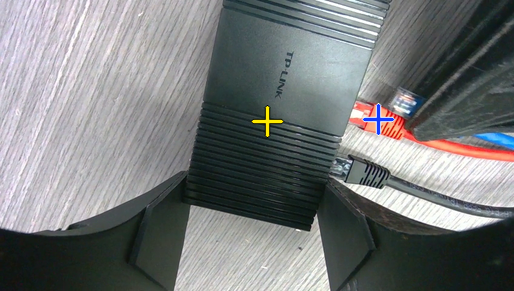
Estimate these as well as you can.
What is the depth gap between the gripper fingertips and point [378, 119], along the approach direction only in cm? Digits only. 1
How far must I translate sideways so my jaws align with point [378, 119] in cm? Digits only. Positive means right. 6
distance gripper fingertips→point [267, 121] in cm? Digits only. 5
